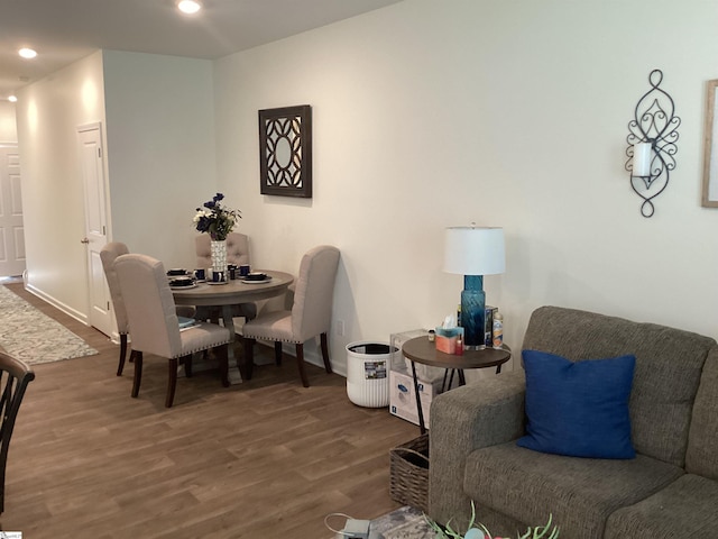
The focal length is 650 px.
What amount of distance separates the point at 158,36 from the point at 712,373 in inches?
169

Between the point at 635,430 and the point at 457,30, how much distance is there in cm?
232

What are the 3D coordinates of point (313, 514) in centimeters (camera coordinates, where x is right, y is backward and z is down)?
(-20, -284, 108)

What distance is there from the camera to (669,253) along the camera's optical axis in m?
2.80

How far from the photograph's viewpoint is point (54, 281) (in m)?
7.23

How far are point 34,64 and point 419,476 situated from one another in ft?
17.5

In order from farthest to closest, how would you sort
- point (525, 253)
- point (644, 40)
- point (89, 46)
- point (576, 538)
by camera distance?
1. point (89, 46)
2. point (525, 253)
3. point (644, 40)
4. point (576, 538)

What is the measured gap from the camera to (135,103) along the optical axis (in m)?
5.51

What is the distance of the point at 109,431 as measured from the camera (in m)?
3.75

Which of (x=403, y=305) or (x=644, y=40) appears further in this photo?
(x=403, y=305)

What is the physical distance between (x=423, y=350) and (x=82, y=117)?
427cm

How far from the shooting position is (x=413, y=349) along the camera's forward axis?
10.6 feet

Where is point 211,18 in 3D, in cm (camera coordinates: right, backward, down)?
(-99, -433, -168)

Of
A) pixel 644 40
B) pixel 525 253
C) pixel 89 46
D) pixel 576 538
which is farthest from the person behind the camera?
pixel 89 46

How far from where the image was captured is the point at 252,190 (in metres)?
5.59

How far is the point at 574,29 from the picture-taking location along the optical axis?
306 centimetres

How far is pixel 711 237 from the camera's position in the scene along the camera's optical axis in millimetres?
2660

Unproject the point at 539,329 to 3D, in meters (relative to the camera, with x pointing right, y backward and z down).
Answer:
(0.82, -2.92, 0.27)

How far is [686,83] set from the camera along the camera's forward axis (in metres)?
2.69

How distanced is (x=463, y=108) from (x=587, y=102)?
78cm

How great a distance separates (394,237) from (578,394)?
200cm

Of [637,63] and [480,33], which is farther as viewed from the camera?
[480,33]

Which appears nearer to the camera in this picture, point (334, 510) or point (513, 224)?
point (334, 510)
